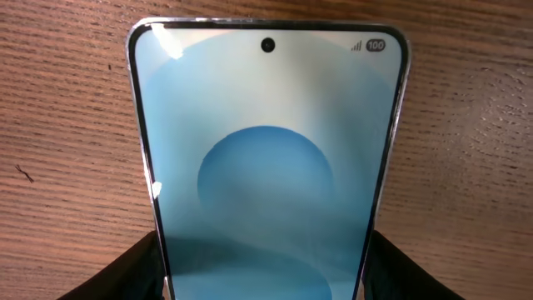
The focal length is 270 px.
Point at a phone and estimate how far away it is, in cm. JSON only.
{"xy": [267, 96], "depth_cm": 6.5}
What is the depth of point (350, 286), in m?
0.094
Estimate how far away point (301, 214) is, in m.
0.078
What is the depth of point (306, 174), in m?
0.073
